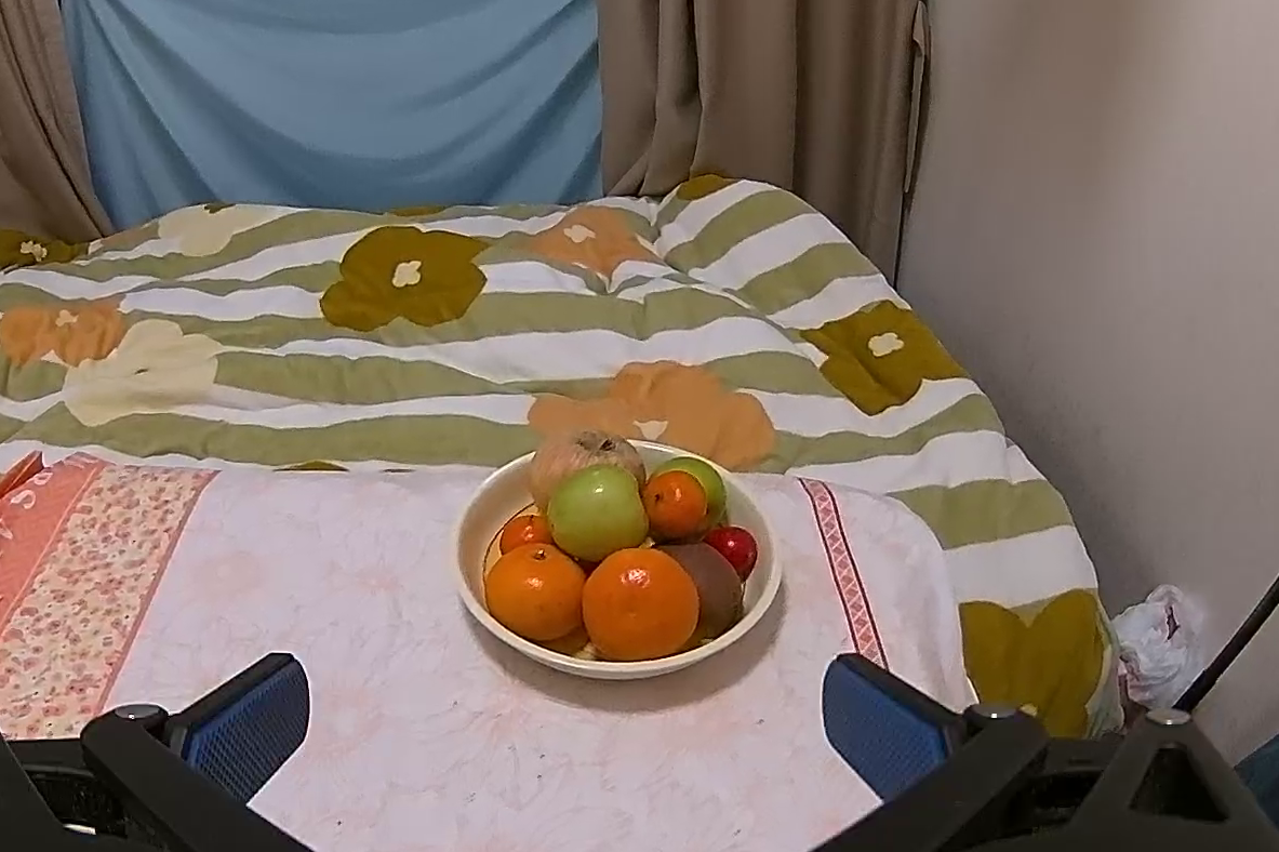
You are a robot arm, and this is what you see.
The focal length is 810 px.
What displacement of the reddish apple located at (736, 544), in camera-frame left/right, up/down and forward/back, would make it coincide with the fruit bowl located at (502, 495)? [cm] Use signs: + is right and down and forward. (-14.4, -2.8, 5.0)
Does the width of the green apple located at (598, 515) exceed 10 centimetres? no
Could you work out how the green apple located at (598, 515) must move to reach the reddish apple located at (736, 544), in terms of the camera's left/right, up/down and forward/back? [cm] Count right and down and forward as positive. (8.6, 2.0, 4.1)
